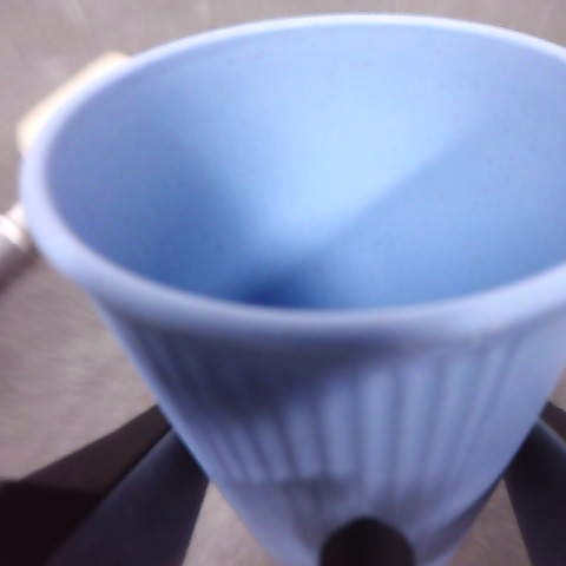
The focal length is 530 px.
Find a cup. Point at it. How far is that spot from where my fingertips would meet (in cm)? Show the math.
Where the fingertips would meet: pixel (357, 383), depth ≈ 13.4 cm
Cup: pixel (350, 232), depth ≈ 12.5 cm
Ahead = object depth - fingertip depth = 12.5 - 13.4 = -0.9 cm
Right of the fingertips ≈ -0.2 cm
Down from the fingertips ≈ -3.7 cm
Distance = √(ahead² + right² + down²) = √((-0.9)² + (-0.2)² + (-3.7)²) = 3.8 cm
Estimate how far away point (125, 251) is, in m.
0.087
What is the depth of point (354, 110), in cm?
10.9
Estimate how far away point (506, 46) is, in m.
0.093
